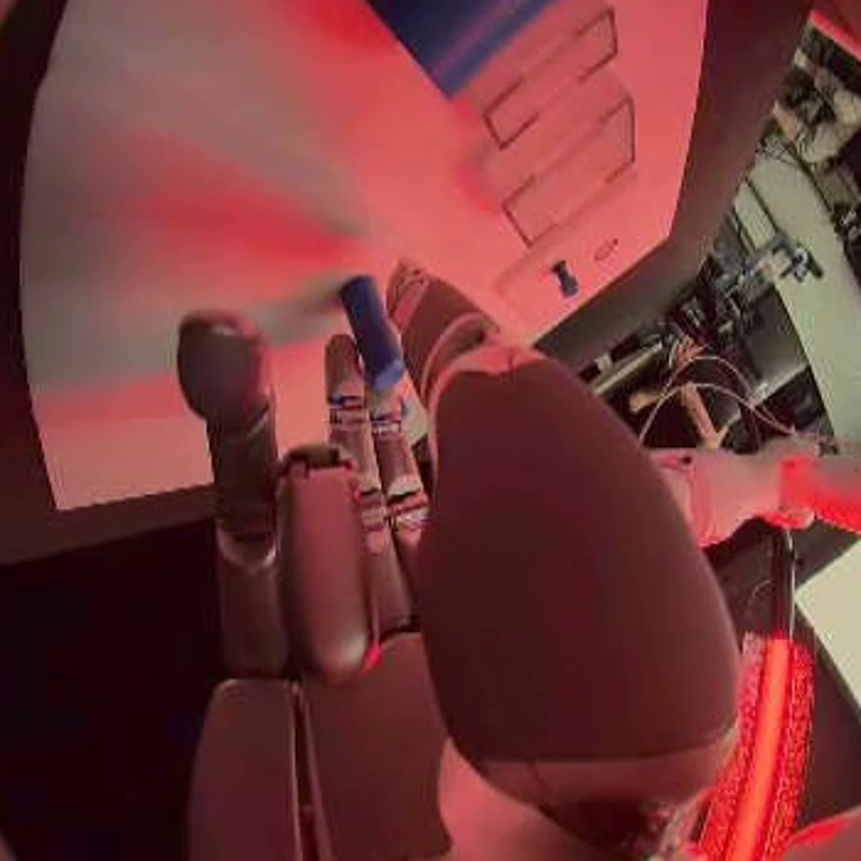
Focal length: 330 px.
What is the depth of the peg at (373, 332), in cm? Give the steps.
Physical size ~ 4.1 cm
Edge pixels: (355, 280), (392, 387)
Apparent size = sqrt((392 - 355)**2 + (387 - 280)**2) = 113 px
Depth = focal length * physical size / apparent size = 330 * 4.1 / 113 = 12.0 cm
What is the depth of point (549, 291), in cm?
25.6
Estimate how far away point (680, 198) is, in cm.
23.5
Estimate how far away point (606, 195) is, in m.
0.181
